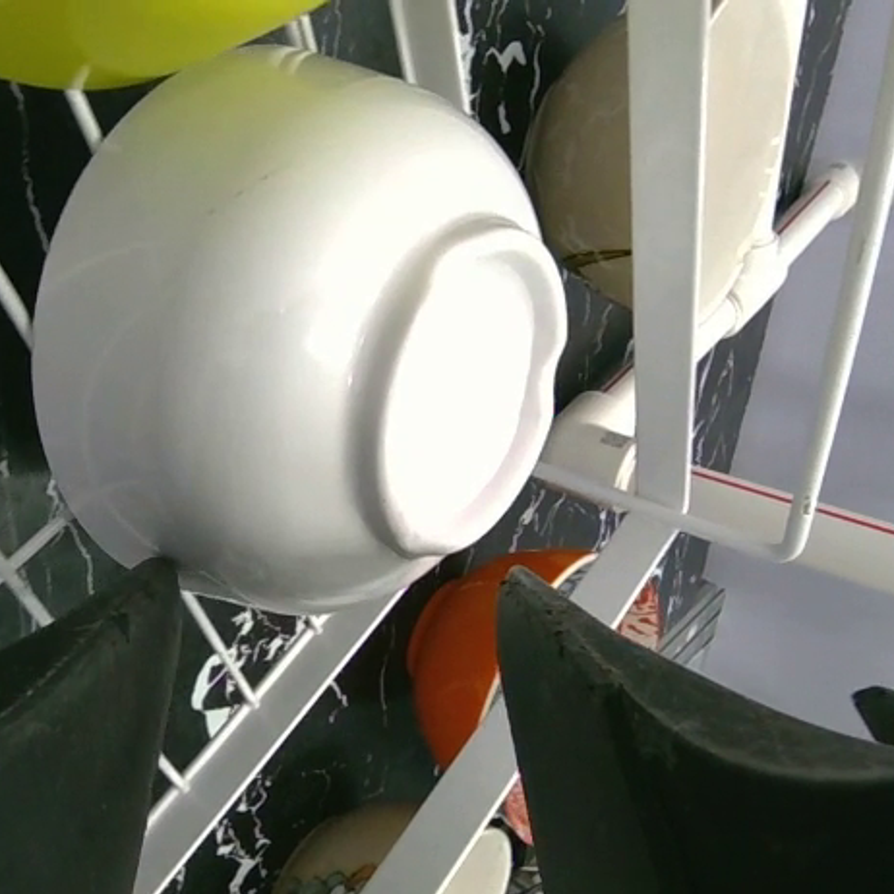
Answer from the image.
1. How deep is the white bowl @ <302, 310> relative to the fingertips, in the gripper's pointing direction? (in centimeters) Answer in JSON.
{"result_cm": 1}
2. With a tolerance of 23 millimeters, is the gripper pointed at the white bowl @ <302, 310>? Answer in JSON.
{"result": false}
